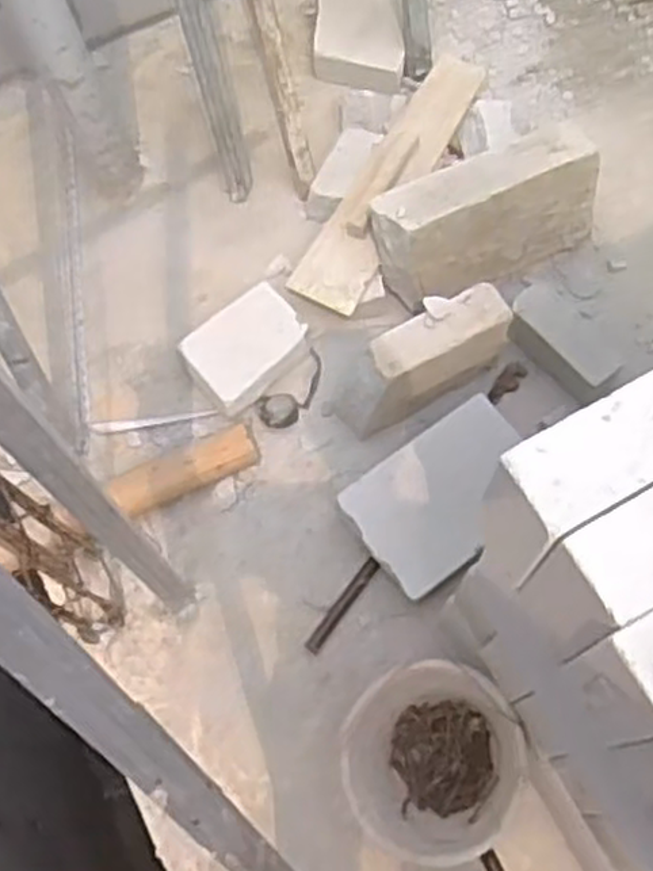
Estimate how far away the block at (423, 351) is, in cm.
147.9
